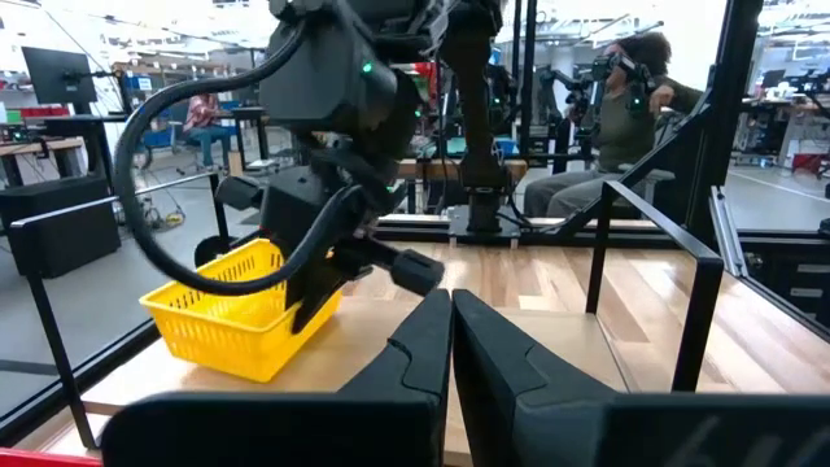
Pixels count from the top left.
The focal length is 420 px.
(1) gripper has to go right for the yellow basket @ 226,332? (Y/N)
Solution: N
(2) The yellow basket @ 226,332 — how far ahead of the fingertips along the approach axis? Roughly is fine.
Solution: 17cm
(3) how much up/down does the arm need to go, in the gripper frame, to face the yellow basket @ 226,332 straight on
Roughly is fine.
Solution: Down: 12cm
